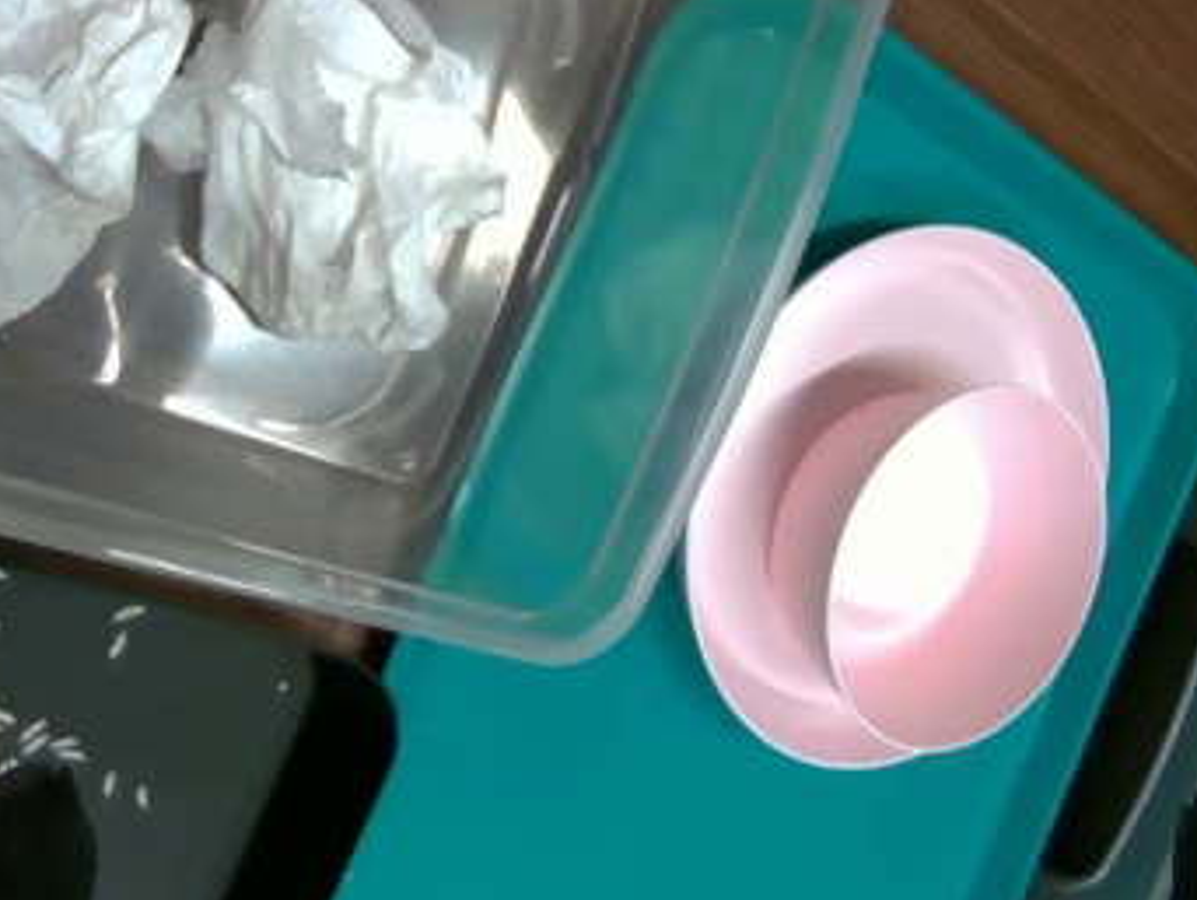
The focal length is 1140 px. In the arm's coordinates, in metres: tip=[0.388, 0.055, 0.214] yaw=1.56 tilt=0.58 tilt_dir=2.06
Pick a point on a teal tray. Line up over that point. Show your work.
Teal tray: at (628, 887)
Where the gripper would land: (191, 403)
Error right in the image ≈ 0.127 m
Error up in the image ≈ -0.175 m
Image right, in the arm's axes = (cos(yaw), sin(yaw)) = (cos(1.56), sin(1.56)) = (0.011, 1.000)
Image up, in the arm's axes = (-sin(yaw), cos(yaw)) = (-1.000, 0.011)
Move = error right × image right + error up × image up = 0.127 × (0.011, 1.000) + (-0.175) × (-1.000, 0.011) = (0.176, 0.125) m
Goal = tip + move = (0.388, 0.055) + (0.176, 0.125) = (0.564, 0.180) m
Length of the move = √(0.176² + 0.125²) = 0.216 m
Lined up before the move (within 0.02 m)? 0.216 ≥ 0.02, so no
